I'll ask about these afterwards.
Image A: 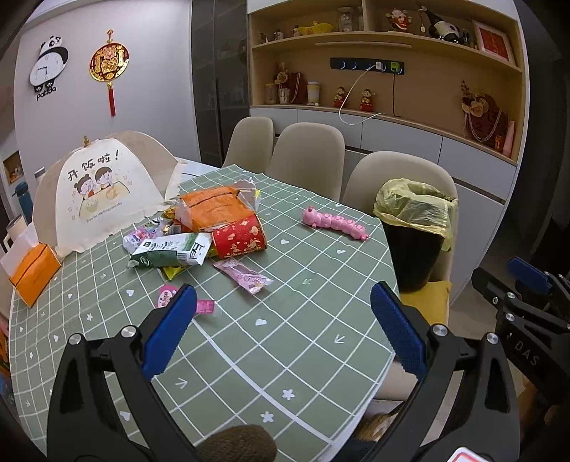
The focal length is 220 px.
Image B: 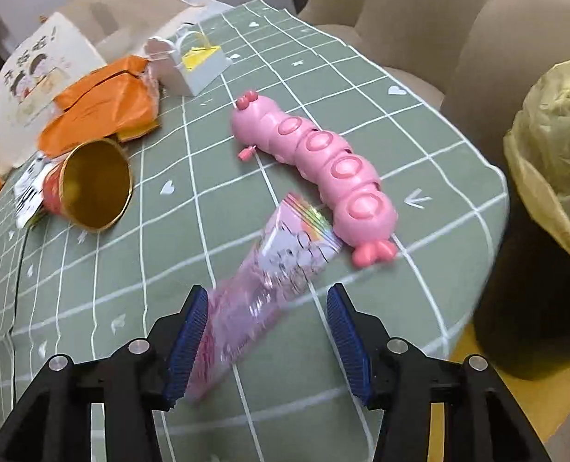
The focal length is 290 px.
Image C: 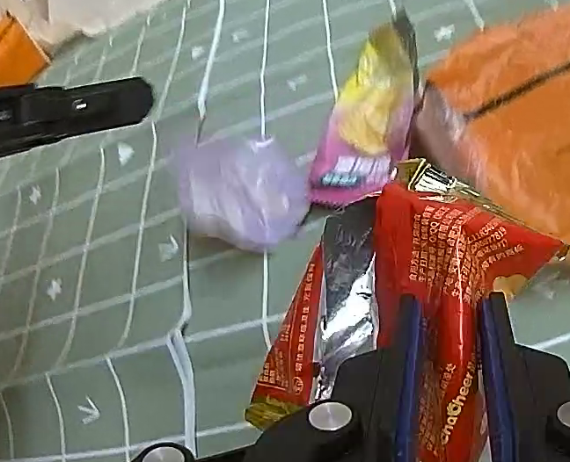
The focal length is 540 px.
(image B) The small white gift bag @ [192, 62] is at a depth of 254 mm.
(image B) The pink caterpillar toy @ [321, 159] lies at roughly 148 mm from the camera.
